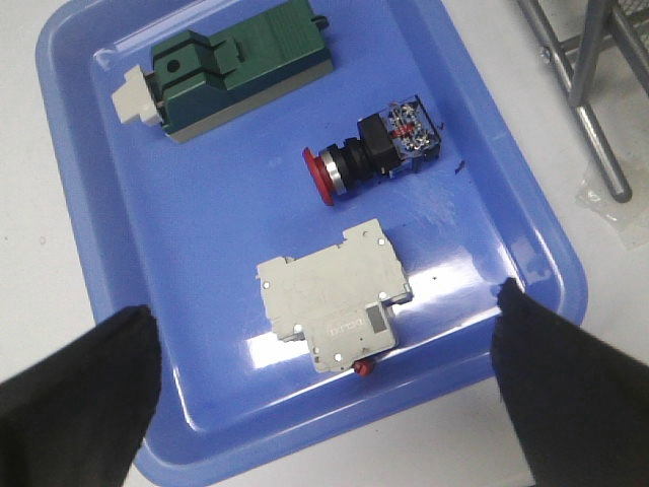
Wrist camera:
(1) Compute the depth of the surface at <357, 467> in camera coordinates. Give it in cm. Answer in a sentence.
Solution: The surface at <357, 467> lies at roughly 27.8 centimetres from the camera.
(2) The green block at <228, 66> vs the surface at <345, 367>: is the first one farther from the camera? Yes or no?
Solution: yes
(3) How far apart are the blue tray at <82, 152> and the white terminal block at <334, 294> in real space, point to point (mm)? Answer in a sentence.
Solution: Between the blue tray at <82, 152> and the white terminal block at <334, 294>, the distance is 201 millimetres.
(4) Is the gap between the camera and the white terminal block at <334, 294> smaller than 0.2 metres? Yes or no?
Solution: no
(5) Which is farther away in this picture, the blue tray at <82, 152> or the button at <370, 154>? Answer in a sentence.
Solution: Checking the blue tray at <82, 152> against the button at <370, 154>, the farther from the camera turns out to be the blue tray.
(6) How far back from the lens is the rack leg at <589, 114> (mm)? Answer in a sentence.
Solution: The distance between the lens and the rack leg at <589, 114> is 276 millimetres.
